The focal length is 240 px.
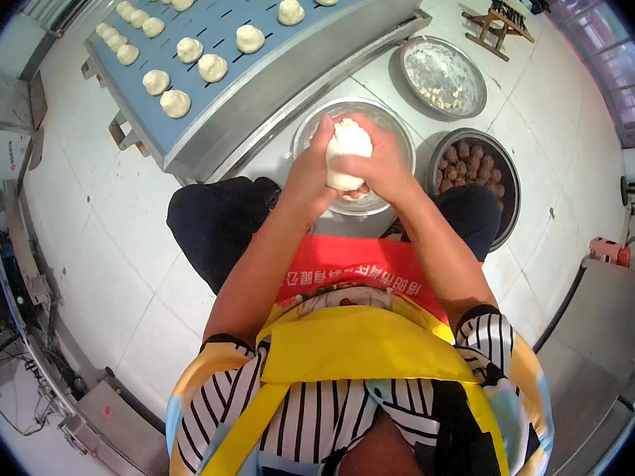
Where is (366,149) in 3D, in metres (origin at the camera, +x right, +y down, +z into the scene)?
(0.054, -0.096, 0.247)

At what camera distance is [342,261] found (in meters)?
0.499

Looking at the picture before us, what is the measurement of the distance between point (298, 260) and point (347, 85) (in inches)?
29.29

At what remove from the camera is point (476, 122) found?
80.0cm

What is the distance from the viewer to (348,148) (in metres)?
0.239

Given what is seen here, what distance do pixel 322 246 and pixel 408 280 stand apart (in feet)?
0.641

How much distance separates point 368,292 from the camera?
1.298ft

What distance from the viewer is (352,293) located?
40.2 cm

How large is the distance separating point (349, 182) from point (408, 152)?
1.823 feet

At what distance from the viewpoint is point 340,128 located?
0.234 meters

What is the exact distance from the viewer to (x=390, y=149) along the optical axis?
24.4 centimetres

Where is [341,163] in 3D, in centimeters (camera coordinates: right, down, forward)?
(2.4, -7.4, 23.3)

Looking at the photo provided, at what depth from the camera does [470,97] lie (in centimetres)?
74.2

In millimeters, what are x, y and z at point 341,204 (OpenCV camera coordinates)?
(81, -114, 811)

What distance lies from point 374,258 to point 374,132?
0.309m

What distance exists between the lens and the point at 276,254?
0.290 meters
